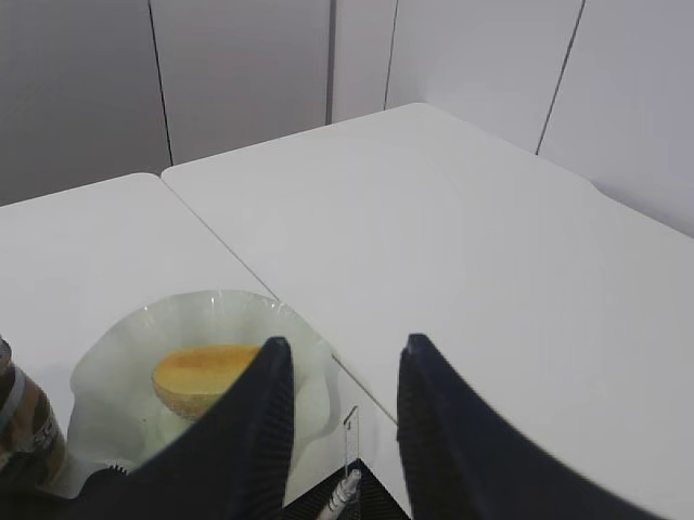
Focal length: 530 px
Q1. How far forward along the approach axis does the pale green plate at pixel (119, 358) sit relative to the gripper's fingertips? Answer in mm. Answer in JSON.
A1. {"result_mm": 305}

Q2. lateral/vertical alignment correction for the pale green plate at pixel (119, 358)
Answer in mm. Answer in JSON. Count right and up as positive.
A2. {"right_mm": -199, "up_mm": -227}

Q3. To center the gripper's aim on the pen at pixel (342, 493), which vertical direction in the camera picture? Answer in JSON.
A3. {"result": "down"}

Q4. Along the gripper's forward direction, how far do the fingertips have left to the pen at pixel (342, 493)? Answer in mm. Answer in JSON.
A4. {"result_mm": 125}

